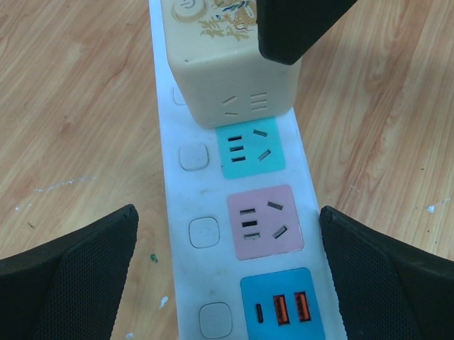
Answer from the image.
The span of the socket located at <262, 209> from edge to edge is thirty-three millimetres.
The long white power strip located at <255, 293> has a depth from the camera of one hundred forty-three millimetres.
